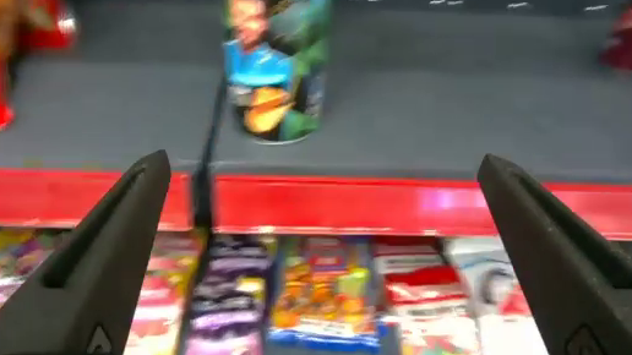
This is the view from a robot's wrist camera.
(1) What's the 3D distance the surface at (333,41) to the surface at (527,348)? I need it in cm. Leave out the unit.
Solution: 53.4
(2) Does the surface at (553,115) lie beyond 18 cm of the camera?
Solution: Yes.
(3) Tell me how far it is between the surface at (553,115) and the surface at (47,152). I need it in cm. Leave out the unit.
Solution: 39.8
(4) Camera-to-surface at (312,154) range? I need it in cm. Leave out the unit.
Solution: 28.4
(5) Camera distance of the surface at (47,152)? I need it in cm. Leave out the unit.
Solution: 27.5
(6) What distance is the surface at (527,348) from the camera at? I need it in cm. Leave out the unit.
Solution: 61.4
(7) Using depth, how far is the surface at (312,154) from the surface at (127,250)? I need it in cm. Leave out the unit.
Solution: 19.8
